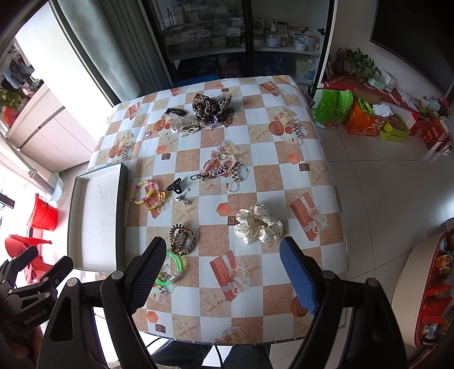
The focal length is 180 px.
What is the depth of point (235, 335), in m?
0.27
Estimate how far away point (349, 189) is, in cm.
92.3
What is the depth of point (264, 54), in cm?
72.4
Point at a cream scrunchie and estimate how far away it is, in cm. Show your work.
Pixel: (257, 223)
Edge pixels: (256, 204), (259, 240)
Size in pixels = sqrt((259 - 256)^2 + (240 - 204)^2) = 36 px
True size ≈ 7.1 cm
Distance = focal length * true size / size in pixels = 180 * 7.1 / 36 = 35.5 cm
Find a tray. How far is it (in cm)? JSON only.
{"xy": [96, 209], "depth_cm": 40.9}
